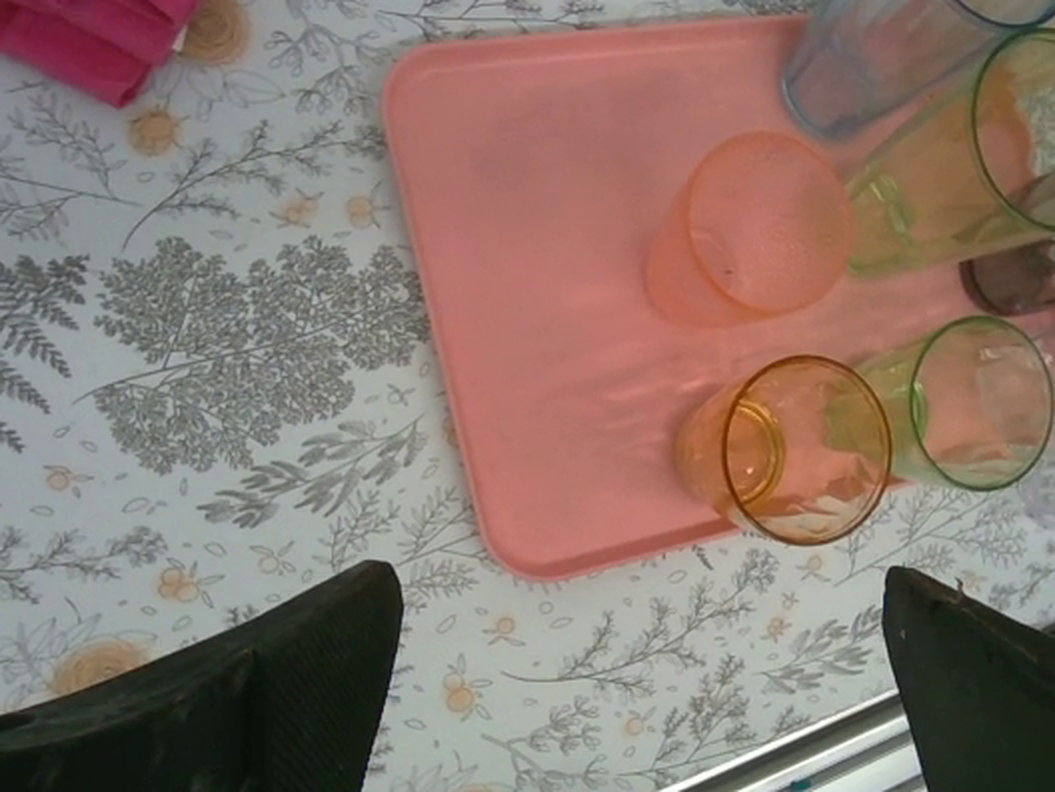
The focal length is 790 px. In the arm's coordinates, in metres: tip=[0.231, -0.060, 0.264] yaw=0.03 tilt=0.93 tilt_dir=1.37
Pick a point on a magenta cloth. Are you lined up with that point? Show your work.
Magenta cloth: at (72, 55)
Spot straight below the gripper: (501, 530)
Offset right in the picture ≈ -0.182 m
Offset up in the picture ≈ 0.205 m
Picture right, in the arm's axes = (cos(yaw), sin(yaw)) = (cos(0.03), sin(0.03)) = (1.000, 0.030)
Picture up, in the arm's axes = (-sin(yaw), cos(yaw)) = (-0.030, 1.000)
Move = offset right · picture right + offset up · picture up = -0.182 · (1.000, 0.030) + 0.205 · (-0.030, 1.000) = (-0.188, 0.200) m
Target = tip + move = (0.231, -0.060) + (-0.188, 0.200) = (0.043, 0.140) m
Length of the move = √((-0.188)² + 0.200²) = 0.274 m
Lined up (within 0.02 m)? 0.274 ≥ 0.02, so no
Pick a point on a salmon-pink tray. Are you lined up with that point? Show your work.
Salmon-pink tray: at (544, 151)
Spot straight below the gripper: (501, 530)
Offset right in the picture ≈ 0.022 m
Offset up in the picture ≈ 0.194 m
Picture right, in the arm's axes = (cos(yaw), sin(yaw)) = (cos(0.03), sin(0.03)) = (1.000, 0.030)
Picture up, in the arm's axes = (-sin(yaw), cos(yaw)) = (-0.030, 1.000)
Move = offset right · picture right + offset up · picture up = 0.022 · (1.000, 0.030) + 0.194 · (-0.030, 1.000) = (0.016, 0.195) m
Target = tip + move = (0.231, -0.060) + (0.016, 0.195) = (0.247, 0.135) m
Length of the move = √(0.016² + 0.195²) = 0.196 m
Lined up (within 0.02 m)? 0.196 ≥ 0.02, so no
